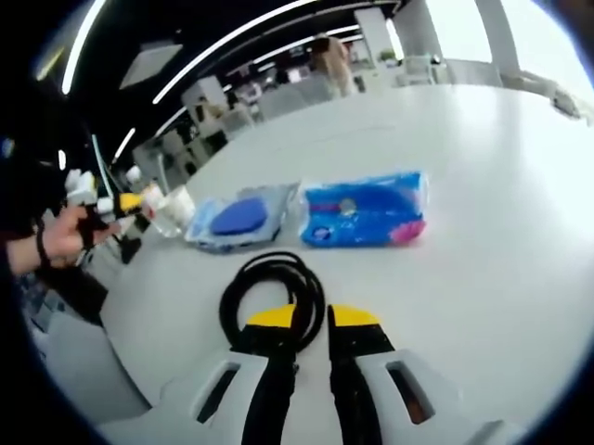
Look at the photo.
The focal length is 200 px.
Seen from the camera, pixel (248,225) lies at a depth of 10.2 in.
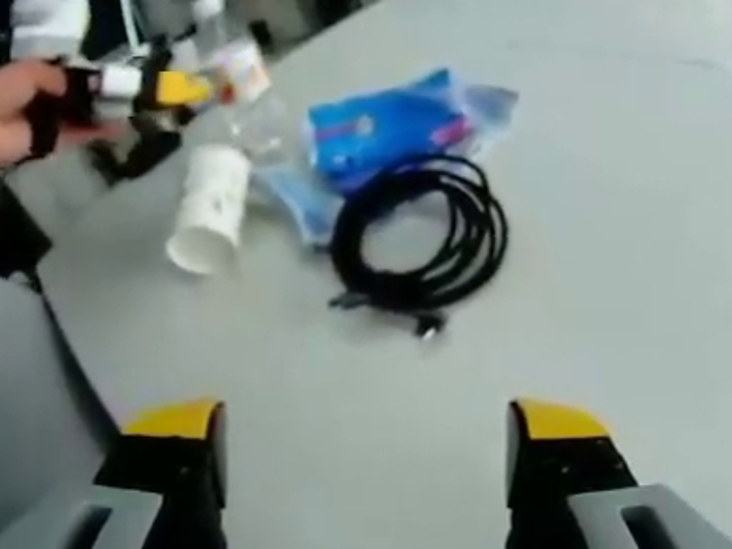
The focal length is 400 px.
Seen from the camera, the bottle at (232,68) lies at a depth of 12.7 in.
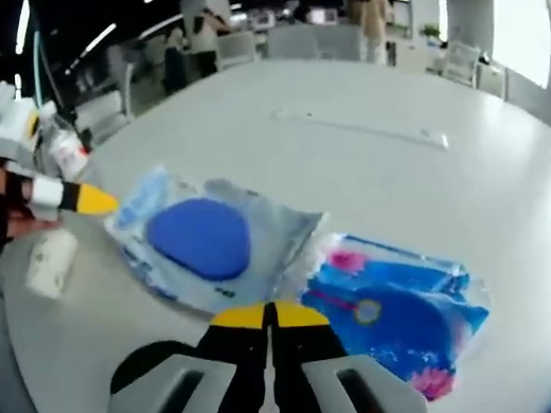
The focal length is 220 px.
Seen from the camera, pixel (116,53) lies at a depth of 104.1 in.
